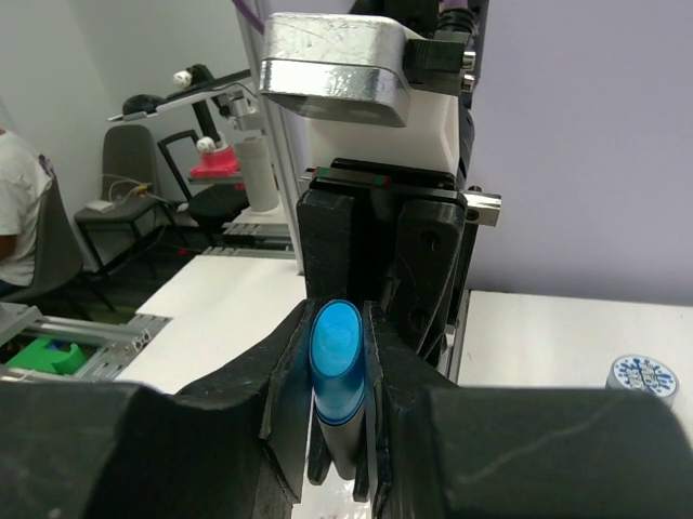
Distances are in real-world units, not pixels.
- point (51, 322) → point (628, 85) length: 103.1 centimetres.
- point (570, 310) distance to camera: 64.7 centimetres.
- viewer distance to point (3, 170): 156.6 centimetres.
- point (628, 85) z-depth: 54.9 centimetres.
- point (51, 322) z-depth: 80.1 centimetres.
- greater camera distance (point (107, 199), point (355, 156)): Point (107, 199).
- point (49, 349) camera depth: 75.8 centimetres.
